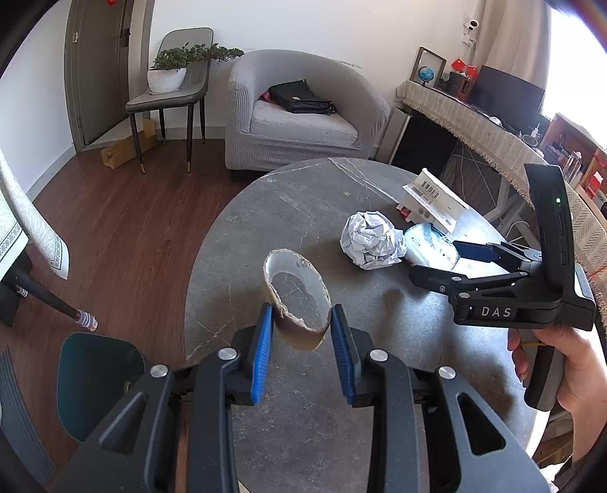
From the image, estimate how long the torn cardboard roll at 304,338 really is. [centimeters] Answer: 6.1 cm
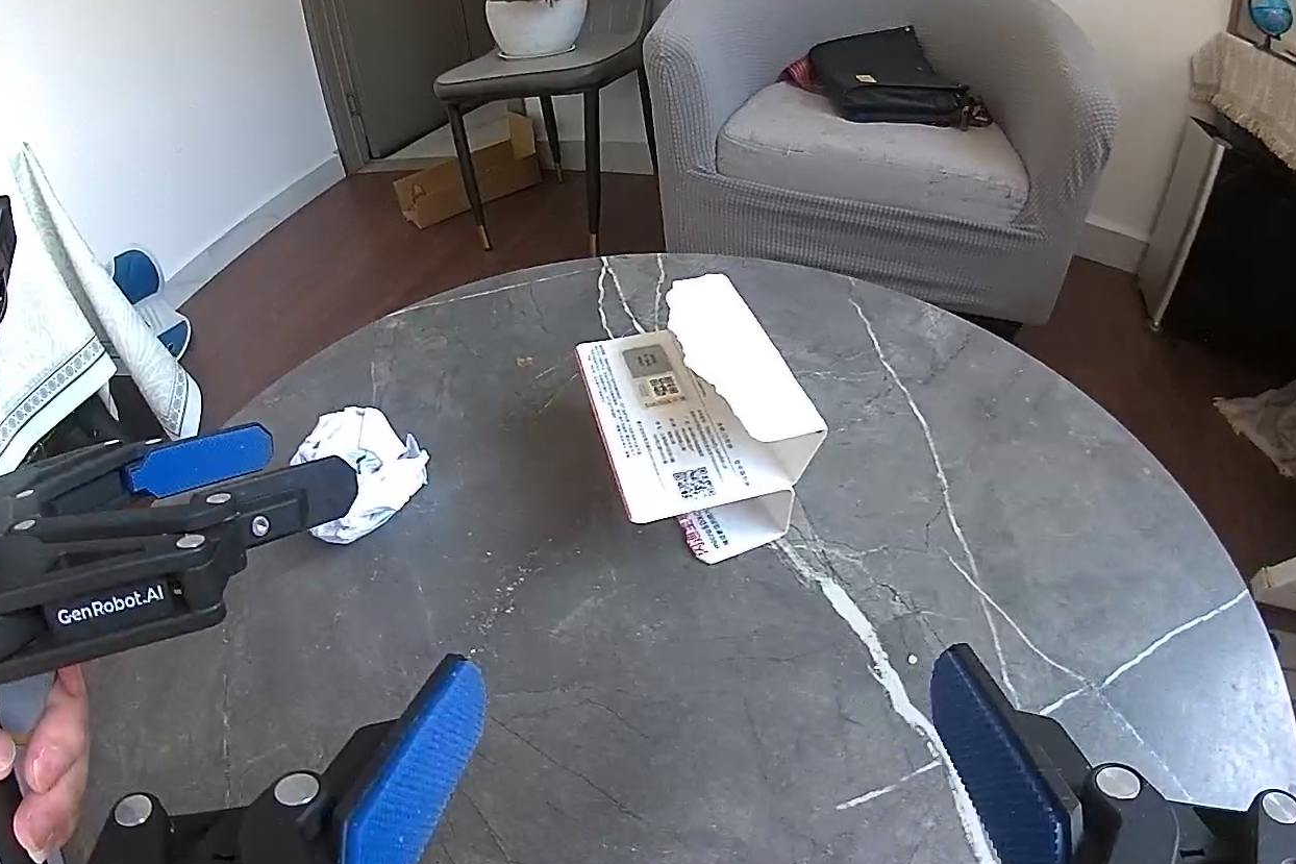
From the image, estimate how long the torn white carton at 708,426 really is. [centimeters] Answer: 8.4 cm
